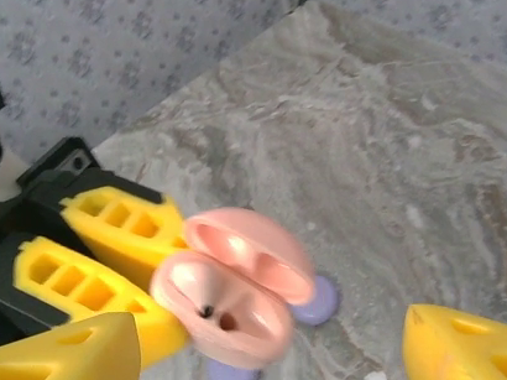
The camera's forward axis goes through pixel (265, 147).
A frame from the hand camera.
Q1. Could you estimate the x, y, z coordinates of the lid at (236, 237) relative to the camera? I'd like them in cm, and the axes are x forward, y right, z up.
A1. (15.6, -0.9, -2.9)

